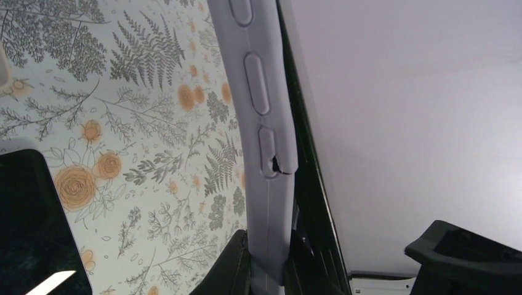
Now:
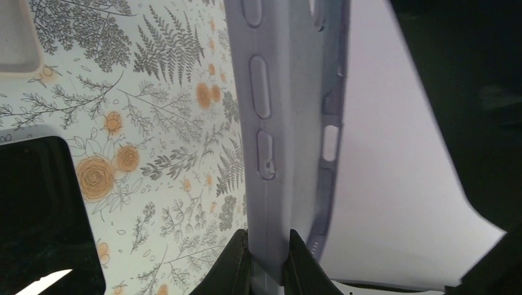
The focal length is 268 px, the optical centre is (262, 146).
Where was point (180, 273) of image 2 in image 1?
[170, 275]
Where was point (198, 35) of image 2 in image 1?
[177, 37]
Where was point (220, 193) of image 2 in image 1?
[208, 193]
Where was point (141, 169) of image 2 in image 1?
[123, 175]
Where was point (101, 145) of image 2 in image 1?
[80, 155]
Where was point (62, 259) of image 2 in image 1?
[44, 269]
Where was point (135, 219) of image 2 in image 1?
[120, 225]
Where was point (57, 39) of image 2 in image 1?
[27, 52]
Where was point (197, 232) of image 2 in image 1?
[186, 233]
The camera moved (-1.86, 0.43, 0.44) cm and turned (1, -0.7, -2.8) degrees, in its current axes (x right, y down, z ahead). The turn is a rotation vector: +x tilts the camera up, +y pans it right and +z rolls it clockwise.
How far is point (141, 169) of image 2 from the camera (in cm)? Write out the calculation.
Match in image 1: (123, 175)
Lens distortion: small
Without the rotation = (123, 175) rotated by (-1, 0.7, 2.8) degrees = (126, 173)
Disparity in x = 126 − 141 = -15 px
Pixels from centre = 126 − 262 = -136 px
Depth = (focal length × move right − pixels from centre × move ahead) / disparity = (268 × (-1.86) − (-136) × 0.44) / (-15) = (-498.48 − (-59.84)) / (-15) = -438.64 / (-15) = 29.2 cm
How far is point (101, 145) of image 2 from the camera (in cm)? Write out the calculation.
Match in image 1: (80, 155)
Lens distortion: small
Without the rotation = (80, 155) rotated by (-1, 0.7, 2.8) degrees = (84, 151)
Disparity in x = 84 − 101 = -17 px
Pixels from centre = 84 − 262 = -178 px
Depth = (focal length × move right − pixels from centre × move ahead) / disparity = (268 × (-1.86) − (-178) × 0.44) / (-17) = (-498.48 − (-78.32)) / (-17) = -420.16 / (-17) = 24.7 cm
